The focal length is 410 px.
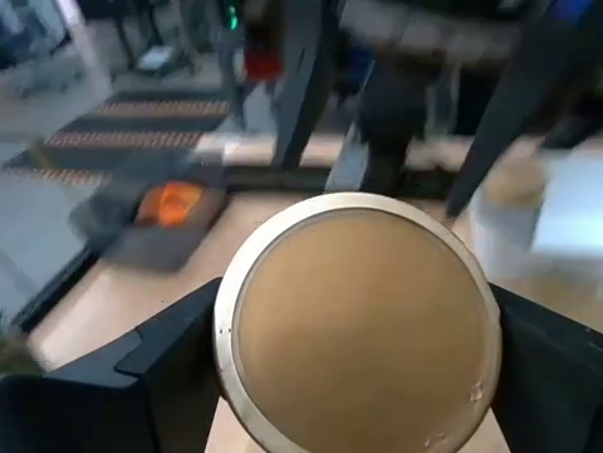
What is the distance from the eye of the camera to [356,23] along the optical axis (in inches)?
6.96

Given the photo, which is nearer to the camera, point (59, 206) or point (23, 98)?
point (59, 206)

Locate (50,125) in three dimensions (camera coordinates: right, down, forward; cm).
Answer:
(-221.4, -89.3, 360.7)

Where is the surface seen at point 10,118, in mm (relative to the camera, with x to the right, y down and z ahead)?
(-2767, -1022, 3885)

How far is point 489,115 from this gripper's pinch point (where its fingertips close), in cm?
8.6

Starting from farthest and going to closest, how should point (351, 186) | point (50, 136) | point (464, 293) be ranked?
point (50, 136) → point (351, 186) → point (464, 293)

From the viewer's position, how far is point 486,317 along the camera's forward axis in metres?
0.08

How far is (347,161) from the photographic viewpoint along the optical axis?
2.046ft

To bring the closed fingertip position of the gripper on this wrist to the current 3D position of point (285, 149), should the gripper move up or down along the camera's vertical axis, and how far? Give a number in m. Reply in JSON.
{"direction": "up", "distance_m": 0.049}

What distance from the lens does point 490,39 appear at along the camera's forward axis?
163 millimetres

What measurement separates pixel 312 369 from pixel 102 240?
1.653 ft

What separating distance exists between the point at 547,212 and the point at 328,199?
502mm

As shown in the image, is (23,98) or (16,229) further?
(23,98)

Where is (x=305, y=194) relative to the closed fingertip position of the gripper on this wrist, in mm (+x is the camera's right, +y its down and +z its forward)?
(-5, -68, 500)

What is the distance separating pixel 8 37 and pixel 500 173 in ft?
18.61

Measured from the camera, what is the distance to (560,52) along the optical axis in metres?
0.14

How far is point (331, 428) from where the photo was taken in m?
0.07

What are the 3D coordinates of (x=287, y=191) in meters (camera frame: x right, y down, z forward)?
(-0.022, -0.052, 0.617)

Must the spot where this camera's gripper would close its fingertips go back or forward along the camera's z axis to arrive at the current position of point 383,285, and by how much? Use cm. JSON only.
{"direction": "back", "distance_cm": 2.9}

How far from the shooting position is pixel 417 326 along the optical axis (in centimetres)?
7.8

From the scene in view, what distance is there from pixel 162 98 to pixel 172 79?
526mm

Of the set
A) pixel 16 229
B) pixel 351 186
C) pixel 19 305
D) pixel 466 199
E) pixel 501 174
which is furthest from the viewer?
pixel 16 229

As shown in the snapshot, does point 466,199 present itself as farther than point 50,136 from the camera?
No

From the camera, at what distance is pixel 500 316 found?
0.272 ft

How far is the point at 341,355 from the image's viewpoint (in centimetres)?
7.7

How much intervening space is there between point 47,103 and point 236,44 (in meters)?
2.89

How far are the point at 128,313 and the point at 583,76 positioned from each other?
473 mm
